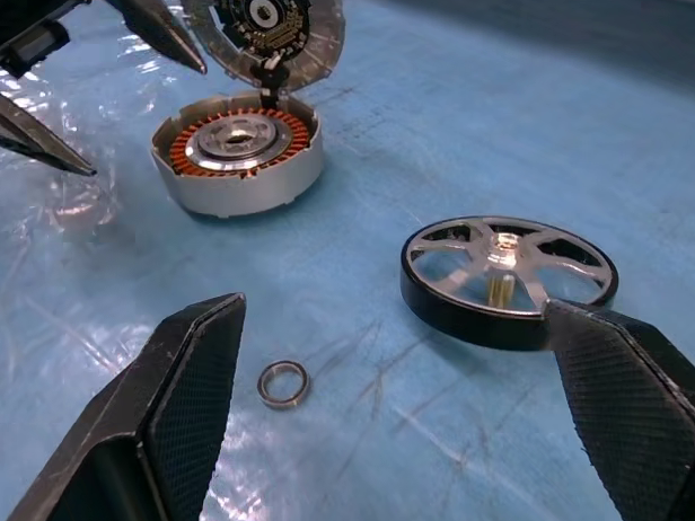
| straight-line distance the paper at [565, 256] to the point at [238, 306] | Not in the image |
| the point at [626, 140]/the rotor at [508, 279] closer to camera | The rotor at [508, 279] |
